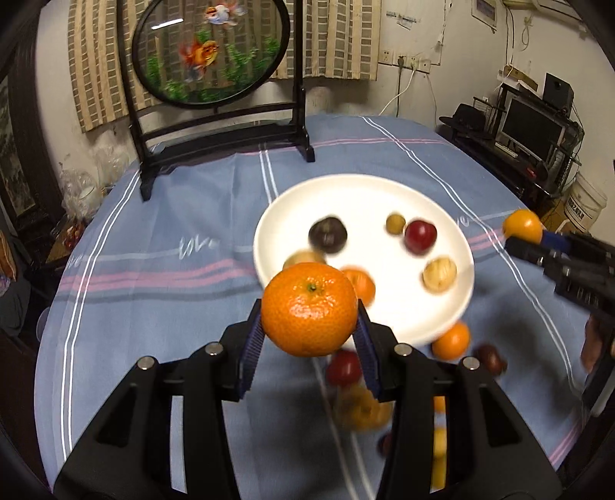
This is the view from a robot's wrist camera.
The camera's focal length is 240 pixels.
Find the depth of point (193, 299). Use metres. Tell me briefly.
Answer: Point (193, 299) has a depth from the camera of 0.230 metres.
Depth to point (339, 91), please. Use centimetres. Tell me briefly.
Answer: Seen from the camera, point (339, 91) lies at a depth of 96.8 centimetres.
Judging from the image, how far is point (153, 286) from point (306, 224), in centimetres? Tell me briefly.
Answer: Going straight from point (153, 286) to point (306, 224) covers 20.7 centimetres.
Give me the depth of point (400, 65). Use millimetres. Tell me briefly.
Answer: The z-distance from the camera to point (400, 65) is 894 millimetres.
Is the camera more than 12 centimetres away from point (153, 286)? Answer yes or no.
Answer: yes
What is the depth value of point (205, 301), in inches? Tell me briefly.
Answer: Point (205, 301) appears at a camera distance of 9.0 inches.
